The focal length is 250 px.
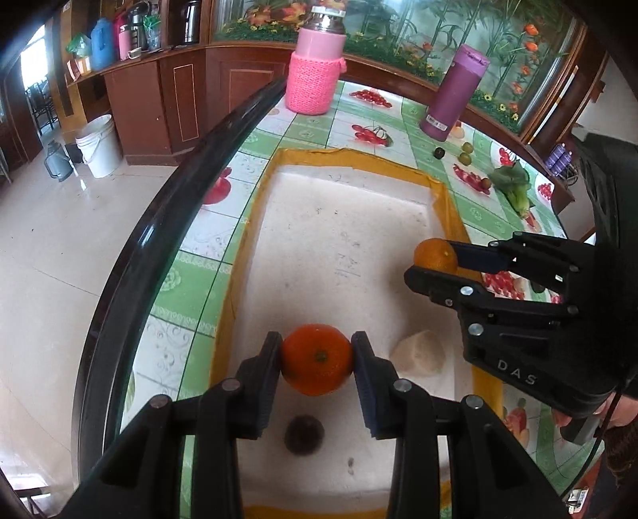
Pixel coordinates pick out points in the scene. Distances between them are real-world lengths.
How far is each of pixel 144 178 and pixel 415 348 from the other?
1611 mm

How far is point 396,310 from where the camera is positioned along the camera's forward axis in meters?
0.20

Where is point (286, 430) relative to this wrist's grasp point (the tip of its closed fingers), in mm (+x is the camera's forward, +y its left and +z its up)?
(5, 18, -66)

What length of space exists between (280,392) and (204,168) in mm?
224

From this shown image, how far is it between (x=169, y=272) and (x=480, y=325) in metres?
0.21

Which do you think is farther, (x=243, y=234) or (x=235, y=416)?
(x=243, y=234)

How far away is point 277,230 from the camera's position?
207 mm

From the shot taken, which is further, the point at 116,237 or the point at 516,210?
the point at 116,237

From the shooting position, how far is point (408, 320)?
19.2cm

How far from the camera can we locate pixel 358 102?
401mm

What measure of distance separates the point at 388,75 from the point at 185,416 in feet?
4.19

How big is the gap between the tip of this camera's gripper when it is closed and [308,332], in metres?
0.03

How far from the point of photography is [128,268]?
0.16 meters

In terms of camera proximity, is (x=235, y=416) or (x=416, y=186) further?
(x=416, y=186)

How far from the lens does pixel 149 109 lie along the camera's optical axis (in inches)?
33.31

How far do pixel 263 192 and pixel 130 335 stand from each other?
6.26 inches

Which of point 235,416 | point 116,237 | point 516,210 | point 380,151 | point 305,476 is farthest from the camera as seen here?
point 116,237

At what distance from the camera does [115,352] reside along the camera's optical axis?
12.8cm

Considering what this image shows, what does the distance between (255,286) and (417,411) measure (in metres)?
0.14

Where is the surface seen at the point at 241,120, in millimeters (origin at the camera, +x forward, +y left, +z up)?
(277, 101, 212)

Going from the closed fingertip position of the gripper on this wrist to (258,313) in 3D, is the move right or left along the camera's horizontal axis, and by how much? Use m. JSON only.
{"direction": "left", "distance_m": 0.040}

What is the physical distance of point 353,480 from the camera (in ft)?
0.41

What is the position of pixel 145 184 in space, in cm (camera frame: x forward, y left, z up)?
(111.9, 100.2, 53.6)

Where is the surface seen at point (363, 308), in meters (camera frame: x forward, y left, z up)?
(0.190, -0.038, -0.026)

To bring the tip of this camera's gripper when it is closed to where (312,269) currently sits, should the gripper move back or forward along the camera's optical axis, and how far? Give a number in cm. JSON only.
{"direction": "forward", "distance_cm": 6.6}

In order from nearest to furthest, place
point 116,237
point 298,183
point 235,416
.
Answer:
point 235,416, point 298,183, point 116,237

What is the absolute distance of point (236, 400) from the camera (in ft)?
0.23
